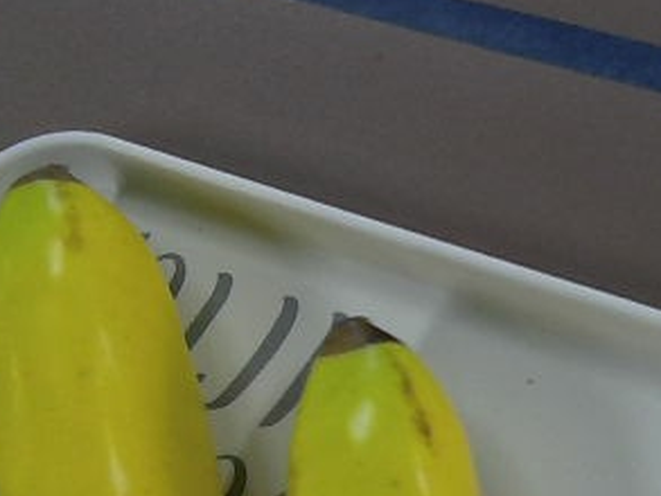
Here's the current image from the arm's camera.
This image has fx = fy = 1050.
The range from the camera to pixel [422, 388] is 18.2 centimetres.
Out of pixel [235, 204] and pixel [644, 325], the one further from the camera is pixel [235, 204].
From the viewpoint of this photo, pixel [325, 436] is 18.0 centimetres away.
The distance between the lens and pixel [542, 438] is 20.5 centimetres.
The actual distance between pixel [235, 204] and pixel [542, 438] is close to 8.4 centimetres.
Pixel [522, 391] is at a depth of 20.9 centimetres.
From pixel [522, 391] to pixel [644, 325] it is 2.8 centimetres.
